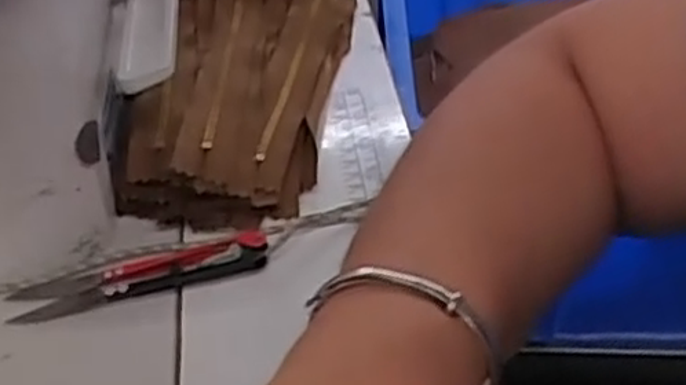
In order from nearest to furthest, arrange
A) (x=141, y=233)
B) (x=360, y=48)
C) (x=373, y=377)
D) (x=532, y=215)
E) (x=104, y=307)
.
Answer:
(x=373, y=377), (x=532, y=215), (x=104, y=307), (x=141, y=233), (x=360, y=48)

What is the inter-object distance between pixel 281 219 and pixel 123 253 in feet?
0.23

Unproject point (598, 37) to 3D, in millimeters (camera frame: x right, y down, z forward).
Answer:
(95, -58, 368)

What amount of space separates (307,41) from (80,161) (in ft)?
0.62

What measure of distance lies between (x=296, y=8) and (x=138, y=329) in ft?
0.80

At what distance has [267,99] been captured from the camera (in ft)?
1.51

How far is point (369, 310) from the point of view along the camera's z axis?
28.0cm

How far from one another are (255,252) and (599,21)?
0.528ft

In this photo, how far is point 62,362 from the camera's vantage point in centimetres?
34.3

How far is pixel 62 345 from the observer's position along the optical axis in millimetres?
349

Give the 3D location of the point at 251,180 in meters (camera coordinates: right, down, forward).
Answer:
(-0.040, -0.005, 0.410)

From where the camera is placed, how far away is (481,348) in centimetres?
28.3

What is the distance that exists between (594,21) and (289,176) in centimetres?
14.0

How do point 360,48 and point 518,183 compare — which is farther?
point 360,48

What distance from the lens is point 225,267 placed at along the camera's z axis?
377 mm

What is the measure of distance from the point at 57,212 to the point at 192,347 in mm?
78

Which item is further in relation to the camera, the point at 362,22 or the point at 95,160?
the point at 362,22

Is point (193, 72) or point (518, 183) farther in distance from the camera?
point (193, 72)

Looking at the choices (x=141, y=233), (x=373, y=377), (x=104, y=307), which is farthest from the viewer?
(x=141, y=233)

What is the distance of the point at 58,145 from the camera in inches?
13.87

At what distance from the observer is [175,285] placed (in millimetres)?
369

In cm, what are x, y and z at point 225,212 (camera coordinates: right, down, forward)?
(-5.1, 0.9, 40.3)

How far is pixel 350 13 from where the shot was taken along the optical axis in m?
0.55
